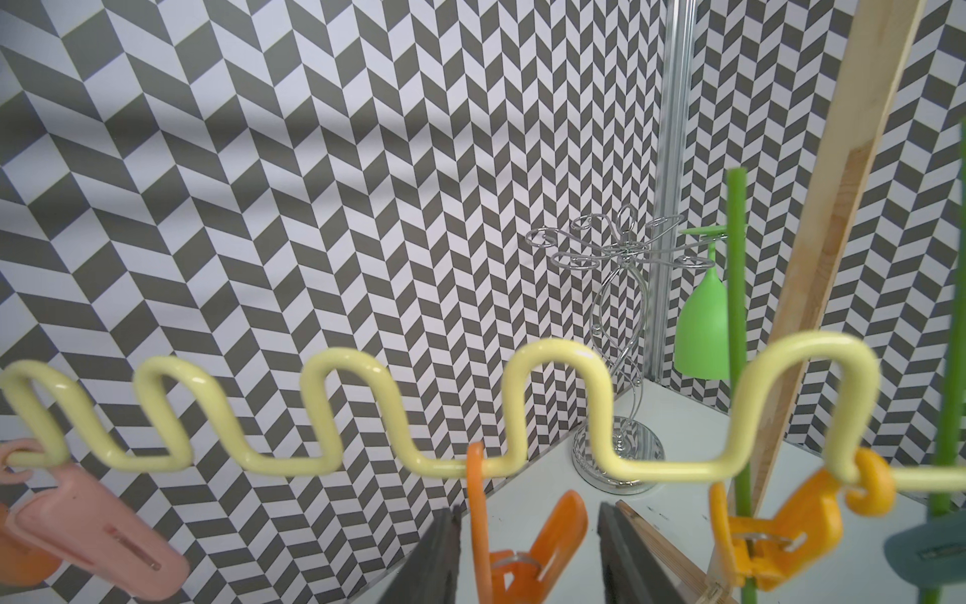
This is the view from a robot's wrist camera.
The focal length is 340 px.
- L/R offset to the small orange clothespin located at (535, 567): 0.7 cm right
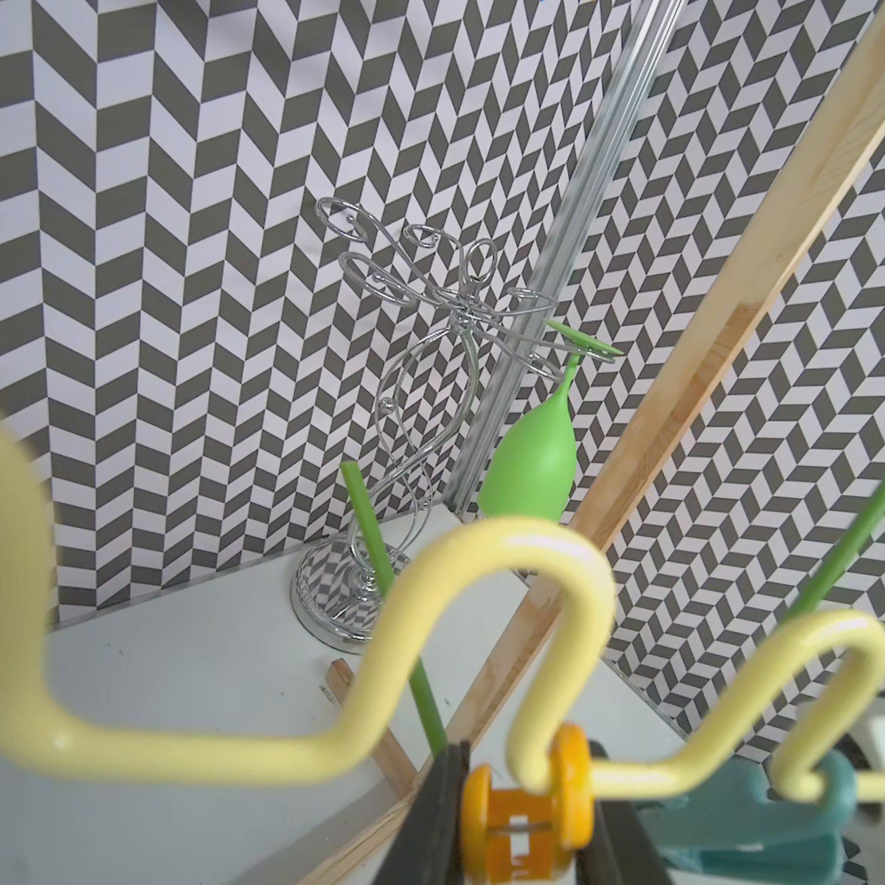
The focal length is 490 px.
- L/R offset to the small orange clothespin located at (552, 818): 0.9 cm right
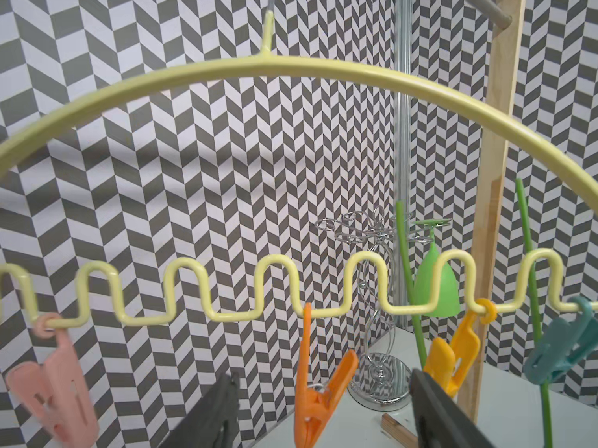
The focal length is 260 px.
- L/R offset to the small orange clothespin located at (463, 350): 6.2 cm right
